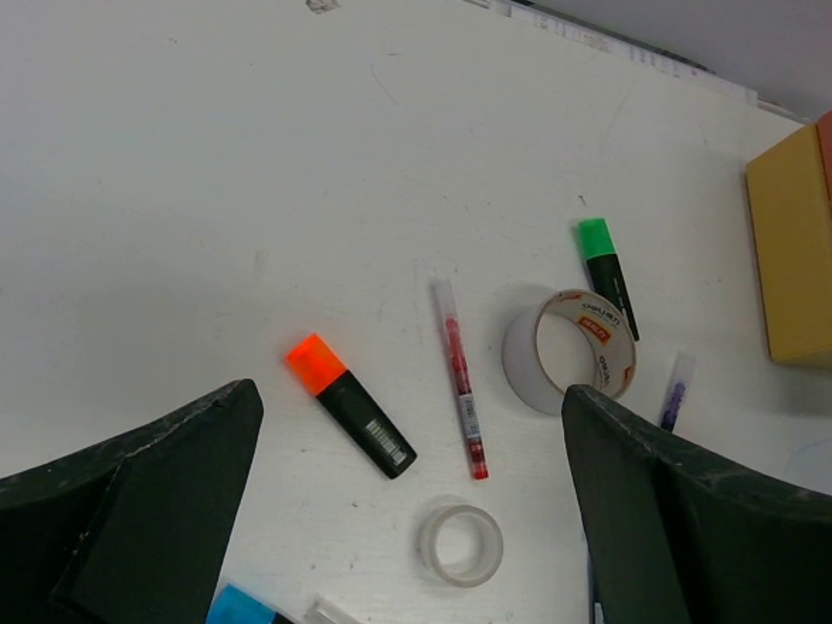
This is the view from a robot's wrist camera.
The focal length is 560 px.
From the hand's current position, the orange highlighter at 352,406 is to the left.
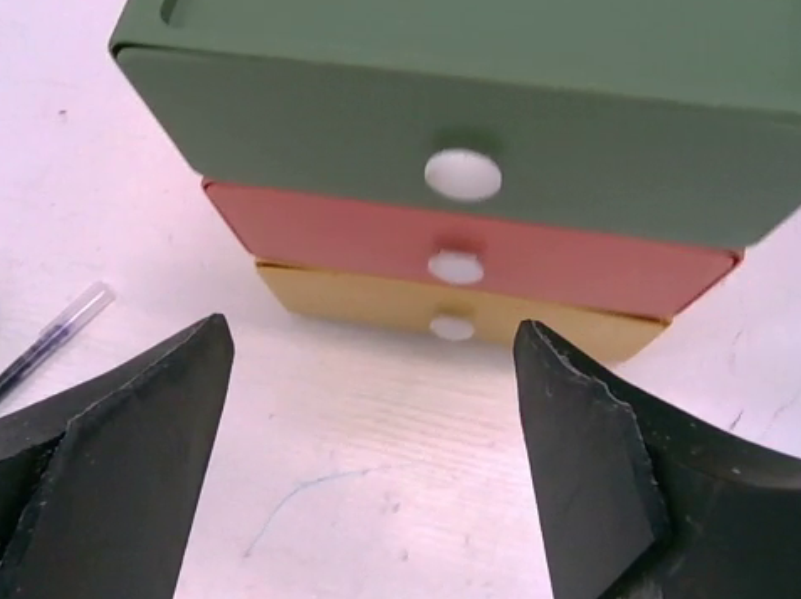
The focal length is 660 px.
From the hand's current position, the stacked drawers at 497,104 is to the right.
